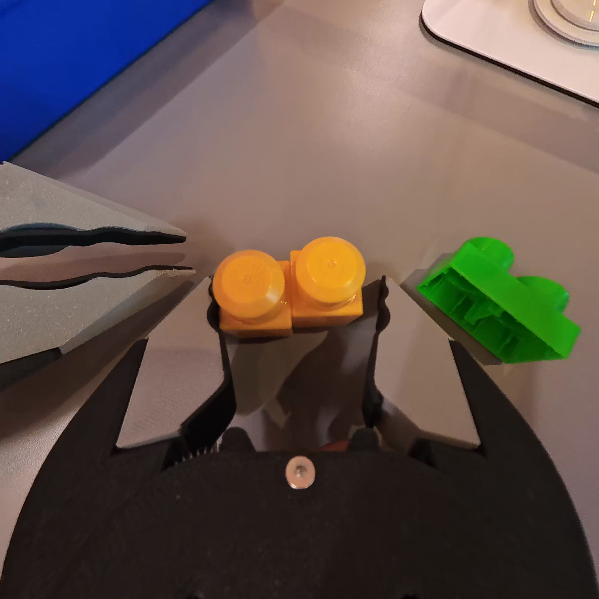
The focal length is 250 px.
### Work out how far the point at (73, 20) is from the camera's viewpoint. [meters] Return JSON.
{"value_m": 0.149}

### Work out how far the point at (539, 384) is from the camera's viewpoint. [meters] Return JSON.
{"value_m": 0.139}

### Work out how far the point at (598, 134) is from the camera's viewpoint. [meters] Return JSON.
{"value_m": 0.178}

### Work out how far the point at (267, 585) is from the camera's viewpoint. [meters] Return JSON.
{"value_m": 0.037}

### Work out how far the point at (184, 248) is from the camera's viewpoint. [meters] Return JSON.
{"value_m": 0.156}

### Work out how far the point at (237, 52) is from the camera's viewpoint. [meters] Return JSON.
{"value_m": 0.193}

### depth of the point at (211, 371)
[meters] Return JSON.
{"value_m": 0.076}

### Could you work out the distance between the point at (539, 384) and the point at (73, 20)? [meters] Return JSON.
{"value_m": 0.342}

